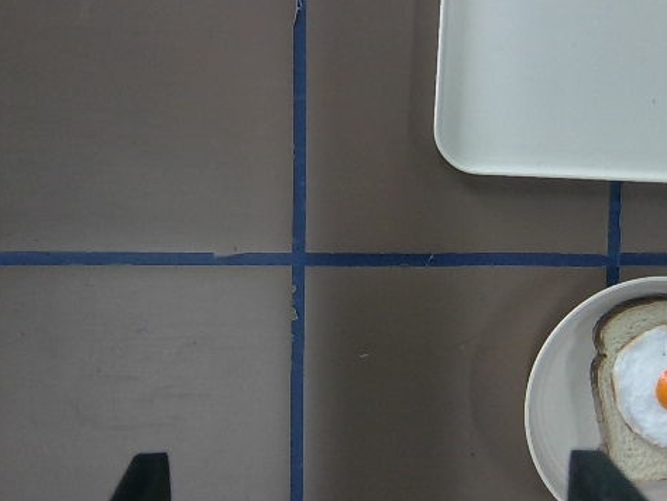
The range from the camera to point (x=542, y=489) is 20.4 inches.
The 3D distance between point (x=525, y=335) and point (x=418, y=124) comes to 7.1 inches.
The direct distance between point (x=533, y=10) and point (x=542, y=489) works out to 14.3 inches.
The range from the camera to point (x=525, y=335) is 20.0 inches.
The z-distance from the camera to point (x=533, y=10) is 19.1 inches.
